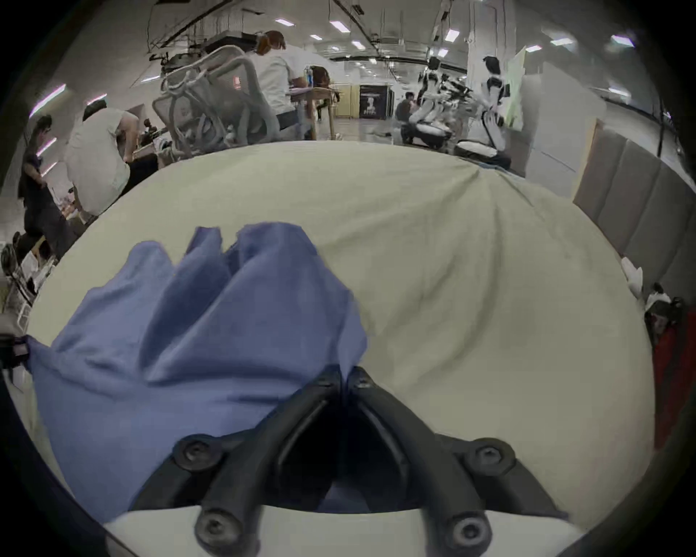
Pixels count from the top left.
[INFO] depth of the spot at pixel (429, 245): 199 millimeters
[INFO] depth of the spot at pixel (465, 114): 2092 millimeters
[INFO] depth of the spot at pixel (341, 274): 173 millimeters
[INFO] depth of the spot at pixel (379, 183): 311 millimeters
